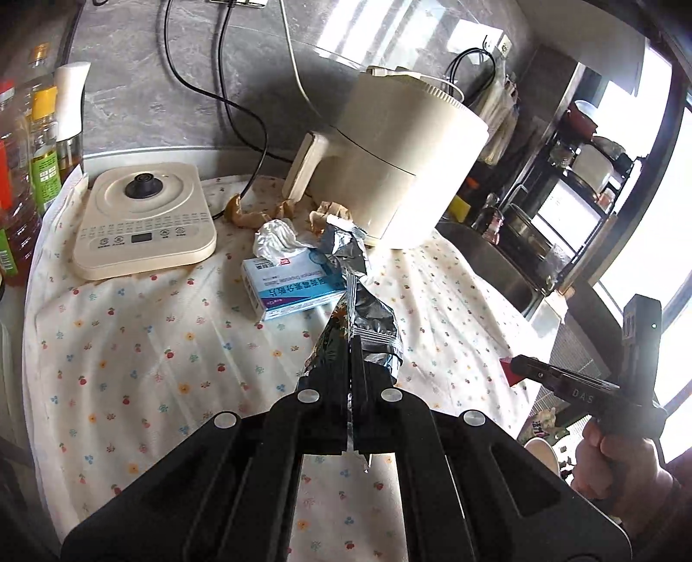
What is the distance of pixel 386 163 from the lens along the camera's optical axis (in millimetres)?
316

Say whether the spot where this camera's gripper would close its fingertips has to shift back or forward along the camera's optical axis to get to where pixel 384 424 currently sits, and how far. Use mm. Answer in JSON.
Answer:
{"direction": "back", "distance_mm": 60}

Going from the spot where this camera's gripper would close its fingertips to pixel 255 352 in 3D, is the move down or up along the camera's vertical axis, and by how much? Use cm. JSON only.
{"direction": "down", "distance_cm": 3.1}

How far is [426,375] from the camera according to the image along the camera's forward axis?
0.267 m

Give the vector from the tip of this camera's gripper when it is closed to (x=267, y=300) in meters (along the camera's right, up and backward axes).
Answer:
(-0.070, 0.014, -0.100)

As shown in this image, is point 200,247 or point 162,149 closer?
point 200,247

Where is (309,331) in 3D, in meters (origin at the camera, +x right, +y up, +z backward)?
(-0.035, -0.053, -0.254)

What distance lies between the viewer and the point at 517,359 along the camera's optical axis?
0.218 meters

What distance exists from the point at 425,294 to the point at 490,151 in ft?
2.029

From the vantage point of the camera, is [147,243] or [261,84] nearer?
[147,243]

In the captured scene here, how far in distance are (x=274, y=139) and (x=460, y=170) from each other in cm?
32.5

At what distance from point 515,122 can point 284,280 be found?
0.883 metres

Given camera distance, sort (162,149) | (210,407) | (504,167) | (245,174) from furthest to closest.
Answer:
1. (504,167)
2. (245,174)
3. (162,149)
4. (210,407)

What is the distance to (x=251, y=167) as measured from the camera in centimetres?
42.9

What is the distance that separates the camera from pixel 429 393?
25.1cm

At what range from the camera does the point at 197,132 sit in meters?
0.336

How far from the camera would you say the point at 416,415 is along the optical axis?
67mm

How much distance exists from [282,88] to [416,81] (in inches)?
9.23

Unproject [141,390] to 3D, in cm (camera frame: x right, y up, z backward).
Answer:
(-15.4, -8.5, -14.3)

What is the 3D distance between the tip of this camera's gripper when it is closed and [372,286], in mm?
218

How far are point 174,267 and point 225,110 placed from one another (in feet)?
0.928

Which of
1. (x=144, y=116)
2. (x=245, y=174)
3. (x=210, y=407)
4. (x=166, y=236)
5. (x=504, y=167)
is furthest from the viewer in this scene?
(x=504, y=167)

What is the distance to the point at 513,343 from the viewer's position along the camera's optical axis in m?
0.367

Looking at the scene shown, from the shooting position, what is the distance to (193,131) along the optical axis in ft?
1.082

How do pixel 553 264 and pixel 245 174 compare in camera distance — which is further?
pixel 553 264

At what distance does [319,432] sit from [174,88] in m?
0.448

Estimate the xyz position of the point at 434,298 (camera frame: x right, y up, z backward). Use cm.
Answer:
(13.2, -3.1, -38.2)
